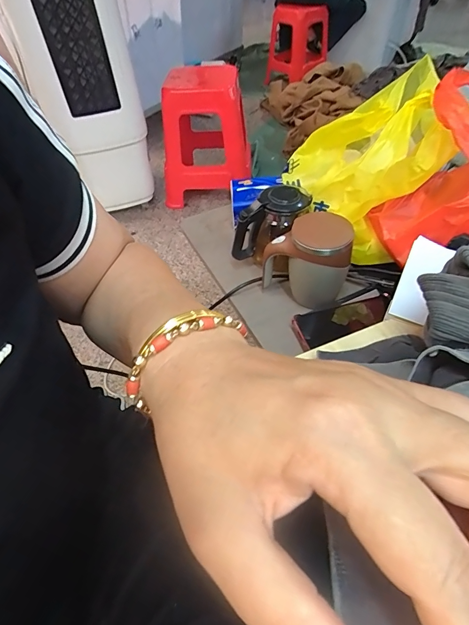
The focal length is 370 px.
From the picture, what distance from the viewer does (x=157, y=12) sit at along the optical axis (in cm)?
177.5

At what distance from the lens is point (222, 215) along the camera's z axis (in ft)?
2.55

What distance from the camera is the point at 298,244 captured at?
52.3cm

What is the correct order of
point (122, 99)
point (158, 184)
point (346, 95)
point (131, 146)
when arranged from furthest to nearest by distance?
point (158, 184)
point (346, 95)
point (131, 146)
point (122, 99)

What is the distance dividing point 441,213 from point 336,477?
1.733ft

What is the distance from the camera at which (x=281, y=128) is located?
208.7 centimetres

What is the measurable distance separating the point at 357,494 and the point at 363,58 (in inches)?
113.88

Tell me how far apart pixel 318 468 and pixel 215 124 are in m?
2.54

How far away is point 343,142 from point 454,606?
684 mm

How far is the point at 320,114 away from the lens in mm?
1741

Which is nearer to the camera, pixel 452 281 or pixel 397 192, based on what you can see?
pixel 452 281

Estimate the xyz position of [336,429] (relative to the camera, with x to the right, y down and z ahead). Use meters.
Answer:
(0.027, 0.031, 0.098)

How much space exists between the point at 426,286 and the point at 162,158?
191.0cm

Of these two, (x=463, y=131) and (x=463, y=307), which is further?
(x=463, y=131)

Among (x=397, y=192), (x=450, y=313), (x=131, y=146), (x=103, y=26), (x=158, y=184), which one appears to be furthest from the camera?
(x=158, y=184)

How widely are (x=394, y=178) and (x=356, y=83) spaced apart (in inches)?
62.06

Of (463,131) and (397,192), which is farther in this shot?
(397,192)

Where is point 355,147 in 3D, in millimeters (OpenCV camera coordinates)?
(242, -332, 743)

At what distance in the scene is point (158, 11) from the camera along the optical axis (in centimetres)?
177.3

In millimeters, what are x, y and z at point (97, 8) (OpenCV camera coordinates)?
(-425, -945, 1151)

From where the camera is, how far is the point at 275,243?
0.56m

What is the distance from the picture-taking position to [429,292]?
287 mm

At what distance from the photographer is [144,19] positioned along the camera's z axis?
1.77 m
